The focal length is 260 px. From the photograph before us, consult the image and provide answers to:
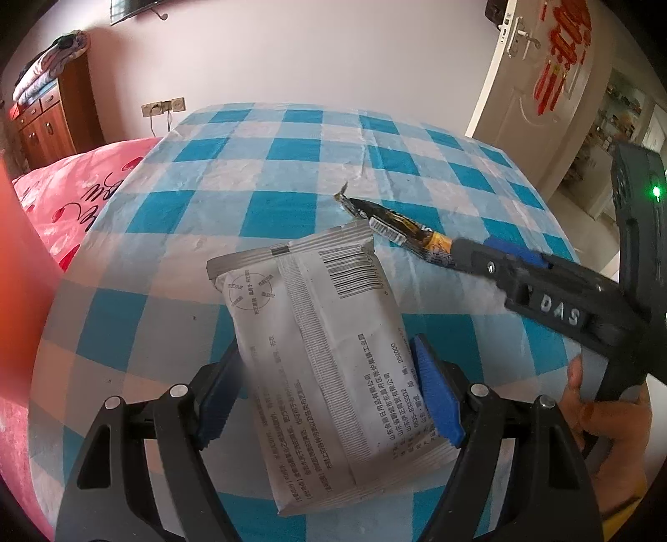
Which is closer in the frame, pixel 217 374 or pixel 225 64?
pixel 217 374

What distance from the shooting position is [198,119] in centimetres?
30.6

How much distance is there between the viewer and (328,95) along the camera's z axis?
1.119m

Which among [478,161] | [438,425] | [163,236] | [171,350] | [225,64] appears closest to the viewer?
[438,425]

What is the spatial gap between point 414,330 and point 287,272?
8.8 cm

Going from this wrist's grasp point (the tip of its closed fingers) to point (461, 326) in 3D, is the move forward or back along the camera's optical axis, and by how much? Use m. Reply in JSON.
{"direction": "forward", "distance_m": 0.027}

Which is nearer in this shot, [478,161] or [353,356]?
[353,356]

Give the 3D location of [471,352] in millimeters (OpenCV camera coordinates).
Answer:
(95, 54, 147)

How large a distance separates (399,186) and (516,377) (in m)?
0.201

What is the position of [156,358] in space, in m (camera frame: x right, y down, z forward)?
(-0.103, 0.051, 0.121)

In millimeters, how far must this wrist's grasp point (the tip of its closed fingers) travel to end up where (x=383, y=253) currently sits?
84

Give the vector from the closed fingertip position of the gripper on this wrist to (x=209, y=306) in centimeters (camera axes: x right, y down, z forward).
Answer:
(-7.5, -1.4, 1.6)

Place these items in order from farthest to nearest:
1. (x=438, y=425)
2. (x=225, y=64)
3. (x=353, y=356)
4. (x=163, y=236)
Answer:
(x=225, y=64)
(x=163, y=236)
(x=353, y=356)
(x=438, y=425)

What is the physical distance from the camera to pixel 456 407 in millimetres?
66

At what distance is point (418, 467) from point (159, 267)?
0.653 ft

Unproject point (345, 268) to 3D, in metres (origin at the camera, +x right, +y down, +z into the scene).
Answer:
(0.008, -0.002, 0.125)

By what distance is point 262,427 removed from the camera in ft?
0.279

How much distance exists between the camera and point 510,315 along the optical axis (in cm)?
16.6

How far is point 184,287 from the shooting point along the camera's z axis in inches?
5.93

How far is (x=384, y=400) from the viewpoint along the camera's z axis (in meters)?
0.092

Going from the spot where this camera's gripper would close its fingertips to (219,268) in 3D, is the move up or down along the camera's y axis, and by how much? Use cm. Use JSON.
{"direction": "up", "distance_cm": 3.7}

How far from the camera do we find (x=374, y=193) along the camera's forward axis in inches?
8.94

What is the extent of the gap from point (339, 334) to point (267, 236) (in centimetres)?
10.7

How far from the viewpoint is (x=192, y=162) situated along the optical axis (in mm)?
233

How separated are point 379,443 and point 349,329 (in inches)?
2.00

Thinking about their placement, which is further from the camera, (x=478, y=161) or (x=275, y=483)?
(x=478, y=161)

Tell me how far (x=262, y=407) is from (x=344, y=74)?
1.413 m
